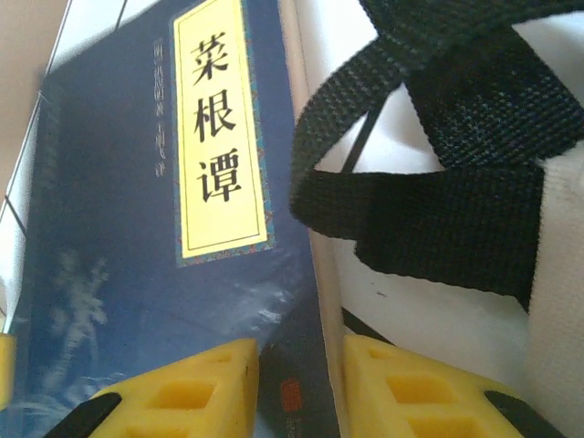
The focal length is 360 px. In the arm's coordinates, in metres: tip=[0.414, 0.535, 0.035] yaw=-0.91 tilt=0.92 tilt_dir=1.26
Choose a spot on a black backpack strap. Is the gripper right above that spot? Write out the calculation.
Black backpack strap: pixel (438, 182)
Spot straight below the gripper: (299, 355)
Error right in the image ≈ 0.039 m
Error up in the image ≈ 0.037 m
Image right, in the arm's axes = (cos(yaw), sin(yaw)) = (cos(-0.91), sin(-0.91)) = (0.614, -0.790)
Image up, in the arm's axes = (-sin(yaw), cos(yaw)) = (0.790, 0.614)
Move = error right × image right + error up × image up = 0.039 × (0.614, -0.790) + 0.037 × (0.790, 0.614) = (0.053, -0.008) m
Goal = tip + move = (0.414, 0.535) + (0.053, -0.008) = (0.467, 0.527) m
Distance to move = √(0.053² + (-0.008)²) = 0.054 m
Lined up (within 0.02 m)? 0.054 ≥ 0.02, so no
